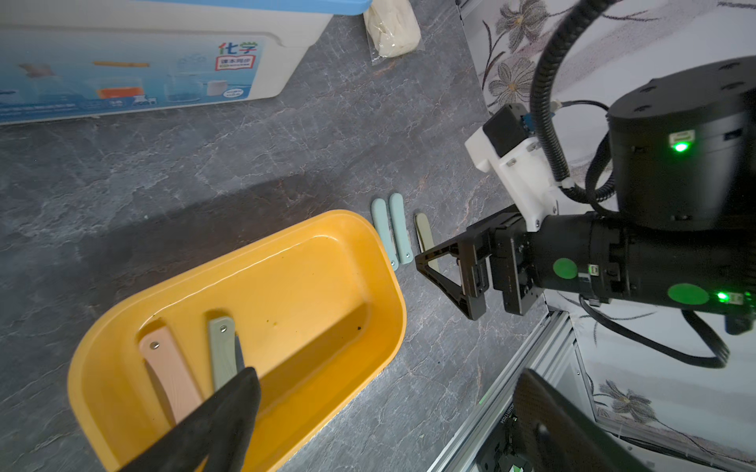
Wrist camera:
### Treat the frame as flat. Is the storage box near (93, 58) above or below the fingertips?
Above

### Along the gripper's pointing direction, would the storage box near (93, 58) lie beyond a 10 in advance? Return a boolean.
False

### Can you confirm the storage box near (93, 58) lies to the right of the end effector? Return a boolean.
False

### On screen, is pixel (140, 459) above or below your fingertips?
Below

